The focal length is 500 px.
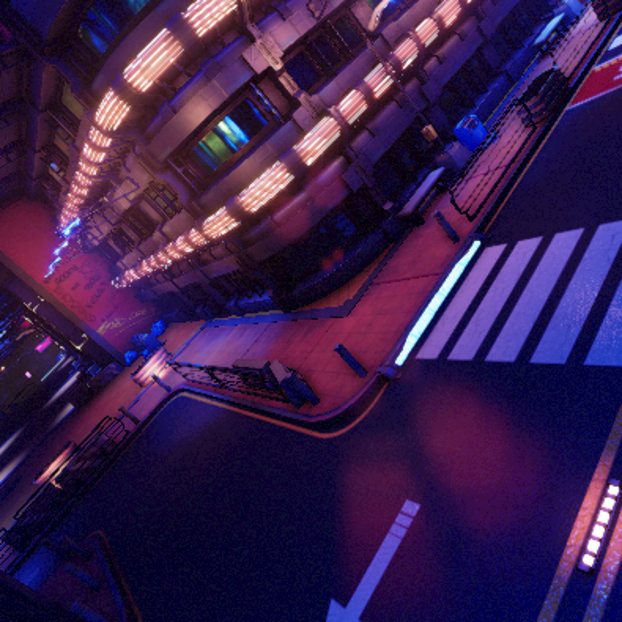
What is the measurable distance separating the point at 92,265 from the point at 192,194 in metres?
20.0

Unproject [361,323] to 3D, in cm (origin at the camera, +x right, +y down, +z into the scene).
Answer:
(149, 32, 1447)

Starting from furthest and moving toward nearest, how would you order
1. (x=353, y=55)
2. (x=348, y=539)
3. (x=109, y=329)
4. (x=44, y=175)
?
(x=109, y=329), (x=44, y=175), (x=353, y=55), (x=348, y=539)

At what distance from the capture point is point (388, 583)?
25.4 ft

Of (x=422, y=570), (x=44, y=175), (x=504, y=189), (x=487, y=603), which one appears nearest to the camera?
(x=487, y=603)

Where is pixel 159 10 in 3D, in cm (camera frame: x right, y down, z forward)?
(-426, -860, 1421)

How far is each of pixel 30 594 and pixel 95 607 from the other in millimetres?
2273

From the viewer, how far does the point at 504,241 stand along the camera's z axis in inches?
492

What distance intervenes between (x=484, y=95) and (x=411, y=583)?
19506mm

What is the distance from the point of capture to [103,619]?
11.9m

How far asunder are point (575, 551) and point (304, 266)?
45.3ft

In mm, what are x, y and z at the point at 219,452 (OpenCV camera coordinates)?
(-2638, 4127, 15351)

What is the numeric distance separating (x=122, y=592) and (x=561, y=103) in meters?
19.3

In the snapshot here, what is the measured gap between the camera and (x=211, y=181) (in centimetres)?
1729

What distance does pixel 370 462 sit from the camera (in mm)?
10055

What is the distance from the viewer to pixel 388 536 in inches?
330

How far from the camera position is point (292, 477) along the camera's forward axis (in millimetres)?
11640

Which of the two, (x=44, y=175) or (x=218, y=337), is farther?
(x=44, y=175)

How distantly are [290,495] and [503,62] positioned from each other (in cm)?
2058

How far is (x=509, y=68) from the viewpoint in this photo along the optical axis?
20974mm

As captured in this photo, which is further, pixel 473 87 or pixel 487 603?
pixel 473 87

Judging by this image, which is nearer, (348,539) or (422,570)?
(422,570)

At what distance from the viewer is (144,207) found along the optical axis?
22.7 meters
